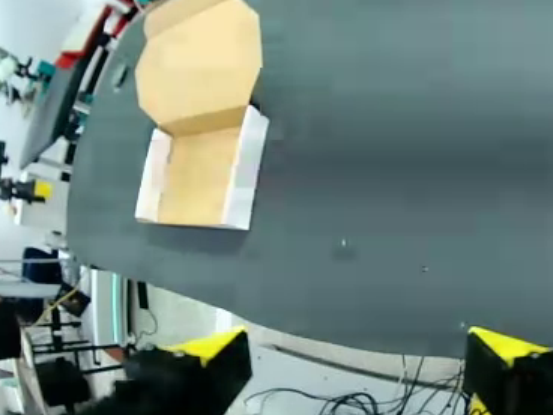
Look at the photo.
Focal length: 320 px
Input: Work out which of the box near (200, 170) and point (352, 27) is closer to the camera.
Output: point (352, 27)
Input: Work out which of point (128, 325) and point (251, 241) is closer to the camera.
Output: point (251, 241)
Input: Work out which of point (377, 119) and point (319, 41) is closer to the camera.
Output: point (377, 119)
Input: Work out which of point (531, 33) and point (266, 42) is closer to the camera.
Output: point (531, 33)
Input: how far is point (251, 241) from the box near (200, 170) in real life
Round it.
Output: 0.14 m
